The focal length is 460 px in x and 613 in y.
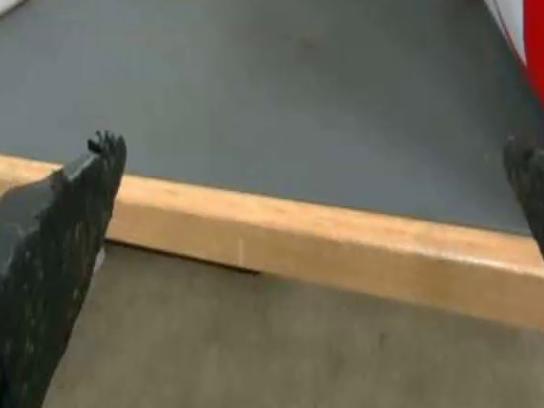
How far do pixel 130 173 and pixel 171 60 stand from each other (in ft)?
0.306

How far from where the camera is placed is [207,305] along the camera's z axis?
1.180 m

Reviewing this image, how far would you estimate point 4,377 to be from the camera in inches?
3.04

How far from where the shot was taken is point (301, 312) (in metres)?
1.136

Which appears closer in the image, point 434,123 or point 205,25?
point 434,123

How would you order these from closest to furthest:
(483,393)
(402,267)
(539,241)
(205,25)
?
(539,241) → (402,267) → (205,25) → (483,393)

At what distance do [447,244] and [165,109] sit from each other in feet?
0.555

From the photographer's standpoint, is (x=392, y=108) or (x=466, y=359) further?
(x=466, y=359)

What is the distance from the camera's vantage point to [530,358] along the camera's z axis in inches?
39.85

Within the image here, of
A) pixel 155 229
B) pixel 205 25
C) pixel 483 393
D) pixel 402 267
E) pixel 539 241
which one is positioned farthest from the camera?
pixel 483 393

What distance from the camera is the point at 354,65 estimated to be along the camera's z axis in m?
0.288

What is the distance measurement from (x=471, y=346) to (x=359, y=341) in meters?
0.245

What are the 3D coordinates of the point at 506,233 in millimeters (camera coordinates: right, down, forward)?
(92, 9, 181)

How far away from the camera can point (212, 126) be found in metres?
0.258

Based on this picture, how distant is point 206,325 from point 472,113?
97.3cm

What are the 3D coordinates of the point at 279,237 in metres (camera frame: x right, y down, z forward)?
(0.003, 0.011, 0.207)

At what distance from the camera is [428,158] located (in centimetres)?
22.4

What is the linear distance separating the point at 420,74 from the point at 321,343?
854 millimetres

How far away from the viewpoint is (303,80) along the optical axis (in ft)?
0.921

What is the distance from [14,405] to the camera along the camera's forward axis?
7.9 cm

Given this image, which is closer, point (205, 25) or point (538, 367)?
point (205, 25)

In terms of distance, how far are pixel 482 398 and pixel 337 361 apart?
0.989 feet

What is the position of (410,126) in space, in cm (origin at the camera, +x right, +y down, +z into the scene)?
(7.3, -3.1, 24.1)
